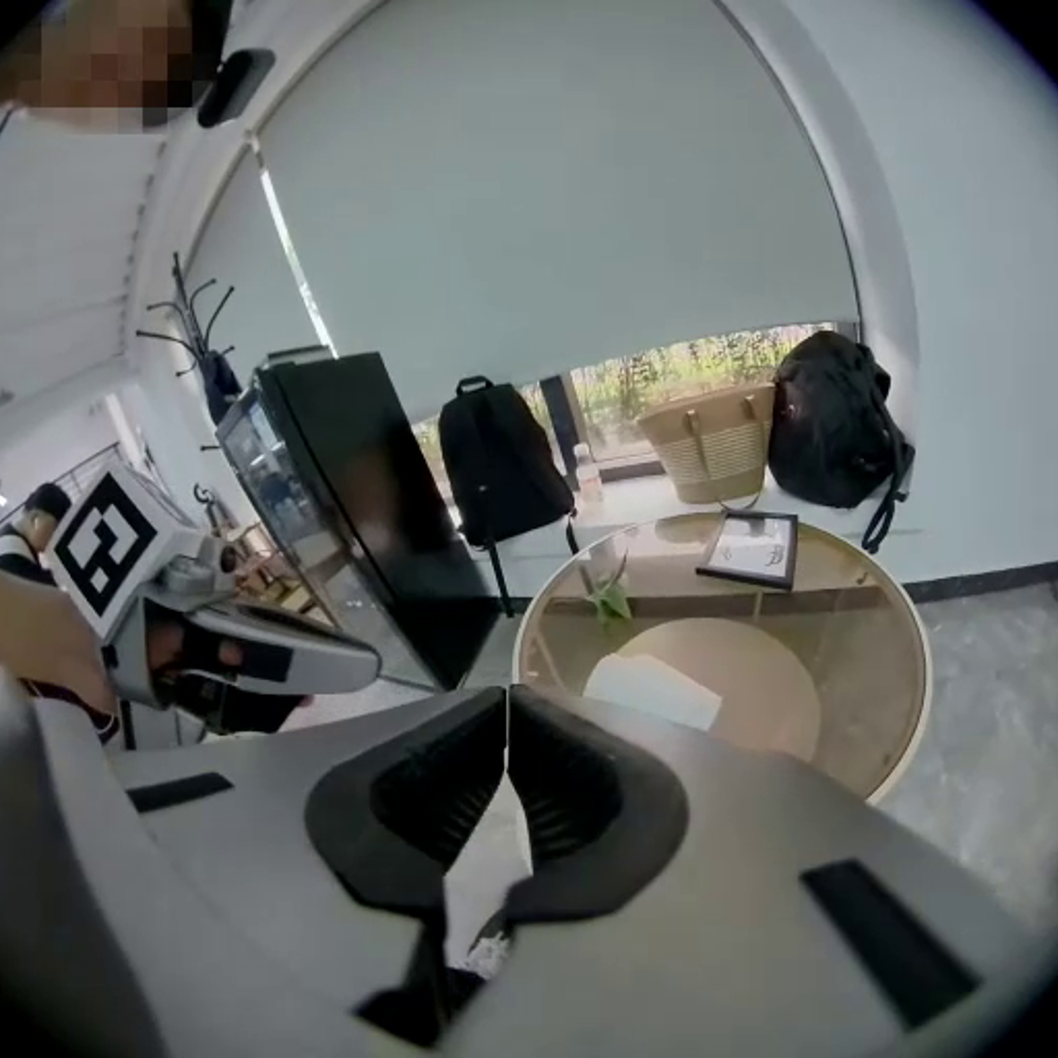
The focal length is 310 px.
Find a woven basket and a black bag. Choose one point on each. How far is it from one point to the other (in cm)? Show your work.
Woven basket: pixel (709, 439), depth ≈ 71.3 cm
Black bag: pixel (507, 482), depth ≈ 100.3 cm
Offset in the image plane ≈ 53.0 cm
Depth offset = 100.3 − 71.3 = 29.0 cm
Distance = √(offset in the image plane² + depth offset²) = √(53.0² + 29.0²) = 60.4 cm
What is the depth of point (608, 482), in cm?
115.5
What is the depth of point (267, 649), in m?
0.136
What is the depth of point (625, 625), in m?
0.492
